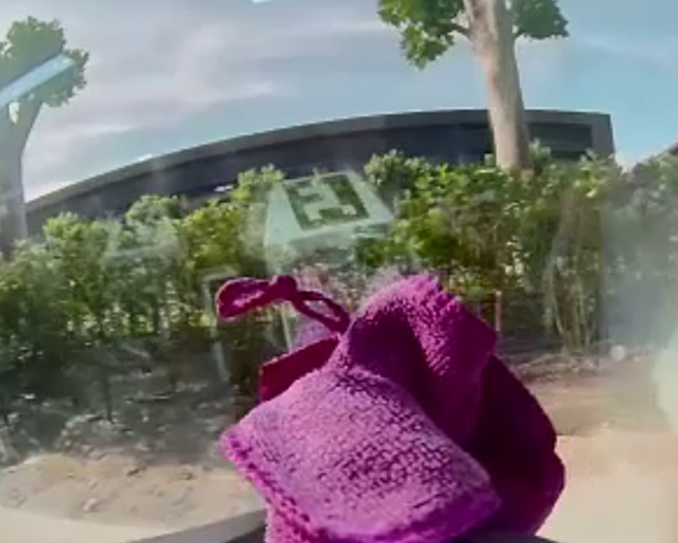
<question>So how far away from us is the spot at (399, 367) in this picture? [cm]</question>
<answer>about 9.1 centimeters</answer>
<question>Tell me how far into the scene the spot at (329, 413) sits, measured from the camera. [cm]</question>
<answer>about 7.7 centimeters</answer>
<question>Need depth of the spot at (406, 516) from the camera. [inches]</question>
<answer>about 2.3 inches</answer>
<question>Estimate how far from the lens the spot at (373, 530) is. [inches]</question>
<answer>about 2.2 inches</answer>
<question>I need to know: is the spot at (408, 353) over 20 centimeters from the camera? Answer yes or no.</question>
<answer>no</answer>
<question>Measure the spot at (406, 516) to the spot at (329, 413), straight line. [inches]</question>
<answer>about 1.1 inches</answer>
